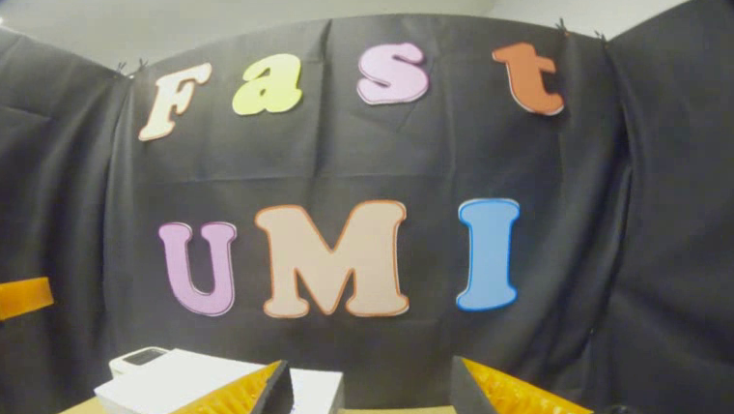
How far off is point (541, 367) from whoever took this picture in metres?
0.668
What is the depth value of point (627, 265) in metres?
0.602
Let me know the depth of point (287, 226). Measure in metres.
0.761
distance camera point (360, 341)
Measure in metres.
0.723
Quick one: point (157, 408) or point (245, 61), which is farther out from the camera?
point (245, 61)
